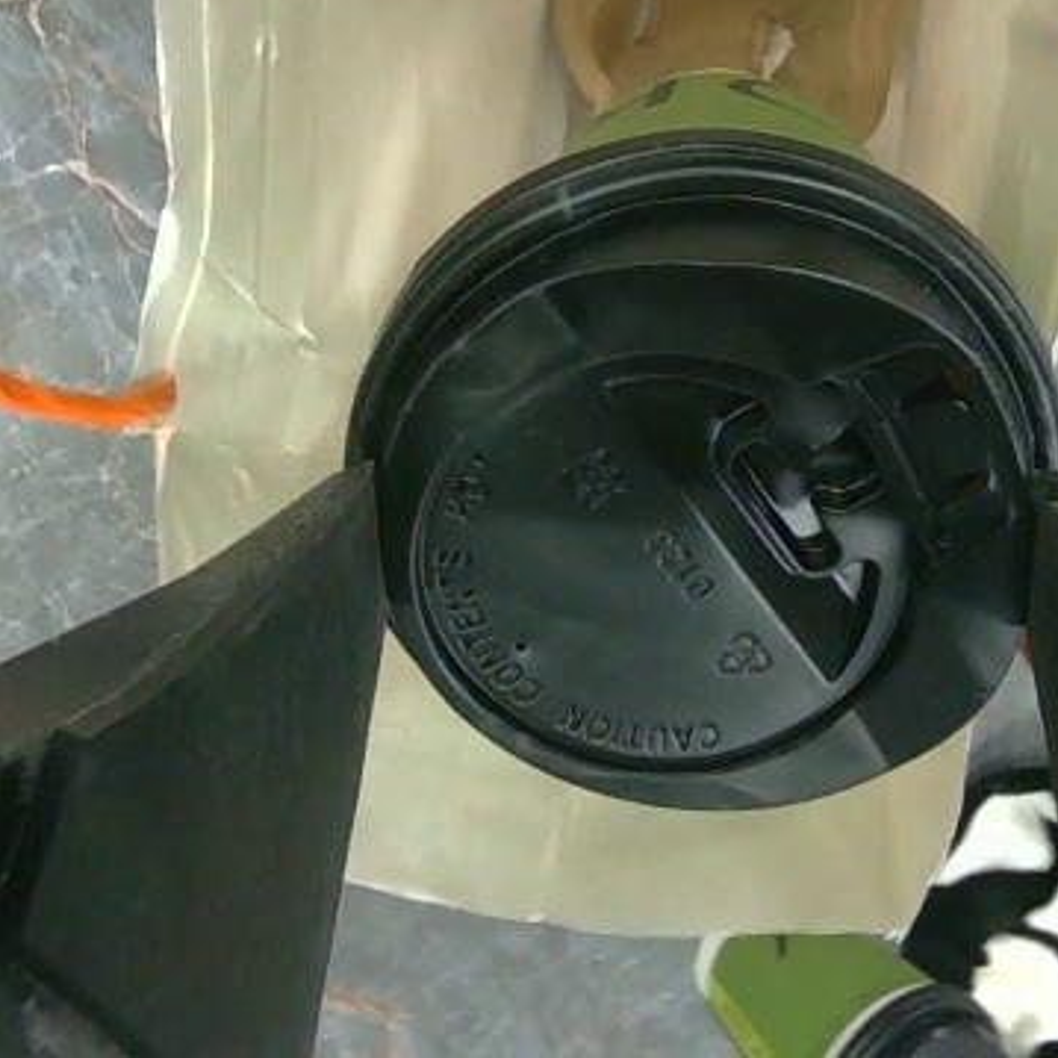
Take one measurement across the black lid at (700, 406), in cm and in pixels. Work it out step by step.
Actual size ≈ 8.2 cm
Edges: (641, 142), (790, 801)
Size in the image = √((790 - 641)² + (801 - 142)²) = 676 px
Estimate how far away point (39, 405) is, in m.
0.371
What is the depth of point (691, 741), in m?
0.155
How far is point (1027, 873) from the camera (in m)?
0.611
